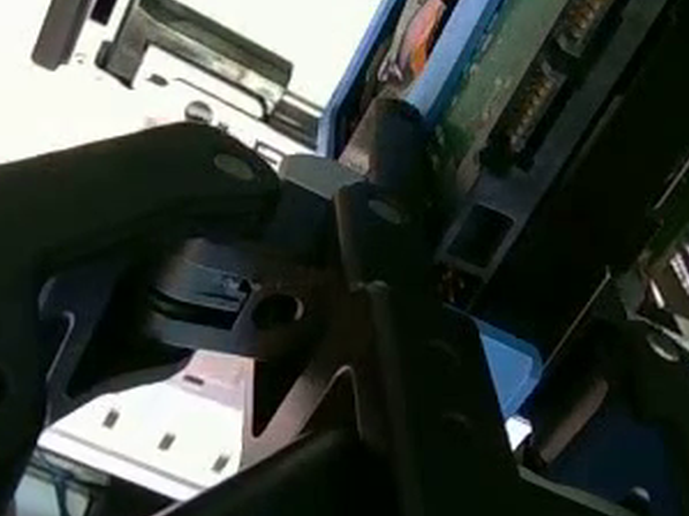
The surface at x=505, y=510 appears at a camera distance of 3 inches.
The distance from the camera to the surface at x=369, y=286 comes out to 4 inches.
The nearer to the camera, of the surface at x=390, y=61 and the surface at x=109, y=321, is the surface at x=109, y=321.
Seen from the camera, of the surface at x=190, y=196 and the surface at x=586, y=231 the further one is the surface at x=586, y=231.
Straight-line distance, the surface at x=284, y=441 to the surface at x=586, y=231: 2 inches.
